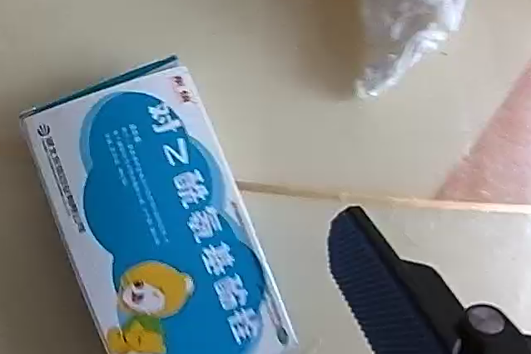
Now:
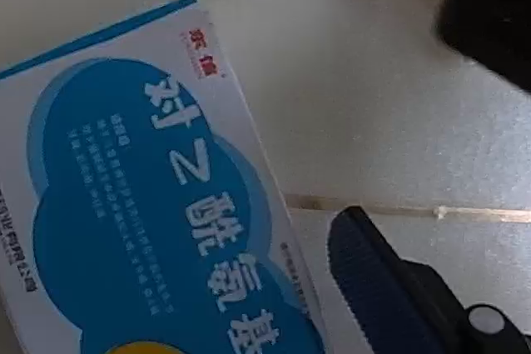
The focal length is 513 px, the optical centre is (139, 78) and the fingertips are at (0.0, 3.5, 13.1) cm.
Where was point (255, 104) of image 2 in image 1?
[213, 119]
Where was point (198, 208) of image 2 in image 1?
[181, 178]
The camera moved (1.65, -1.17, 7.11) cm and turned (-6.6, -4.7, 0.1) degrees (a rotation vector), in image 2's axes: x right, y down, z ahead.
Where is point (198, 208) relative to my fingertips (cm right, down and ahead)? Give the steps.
Same point in image 1: (181, 178)
Lens distortion: small
Corrected for the turn = (181, 178) rotated by (6.6, 4.7, -0.1) degrees = (223, 118)
Disparity in y = 118 - 208 = -90 px
Pixels from centre = 118 - 78 = 40 px
Depth = (focal length * move down - pixels from centre * move ahead) / disparity = (513 * (-1.17) - 40 * 7.11) / (-90) = (-600.21 - 284.4) / (-90) = -884.61 / (-90) = 9.8 cm
Right of the camera = (x - centre x) * depth / focal length = (198 - 139) * 9.8 / 513 = 1.1 cm
Down from the camera = (y - centre y) * depth / focal length = (208 - 78) * 9.8 / 513 = 2.5 cm
Offset = (right, down, depth) - fingertips = (1.1, 2.5, 9.8) - (0.0, 3.5, 13.1) = (1.1, -1.0, -3.3) cm
Would the fingertips close on that exact spot? maybe
